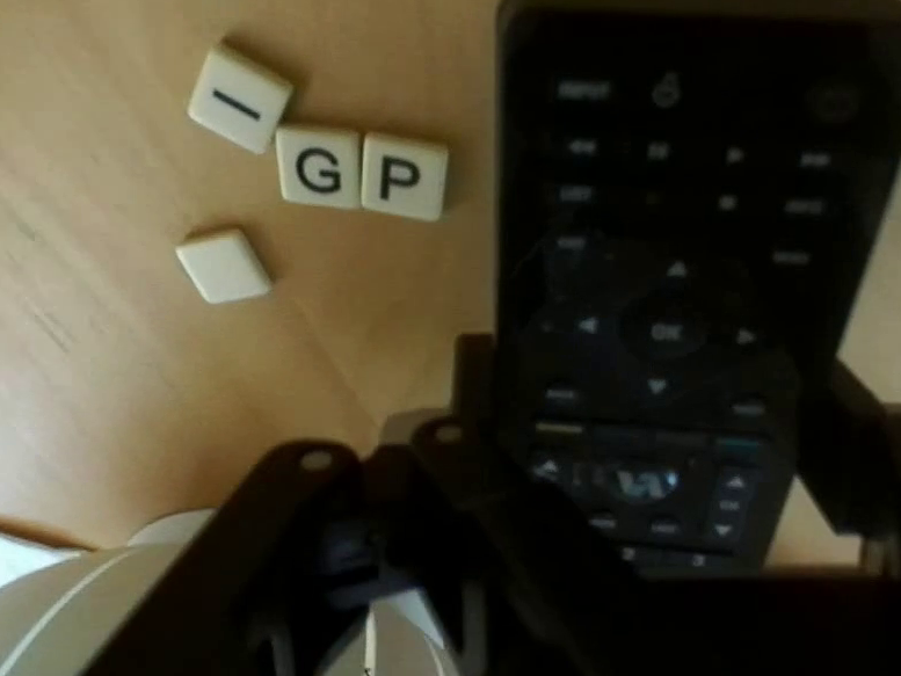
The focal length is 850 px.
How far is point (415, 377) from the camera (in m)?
0.23
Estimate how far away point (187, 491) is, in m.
0.28
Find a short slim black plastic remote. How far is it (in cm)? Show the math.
Location: (689, 270)
Opposite edges: (497, 267), (860, 277)
Apparent size = √((860 - 497)² + (277 - 267)²) = 363 px
Real size ≈ 5.7 cm
Distance = focal length × real size / apparent size = 850 × 5.7 / 363 = 13.3 cm
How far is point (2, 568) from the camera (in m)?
0.32
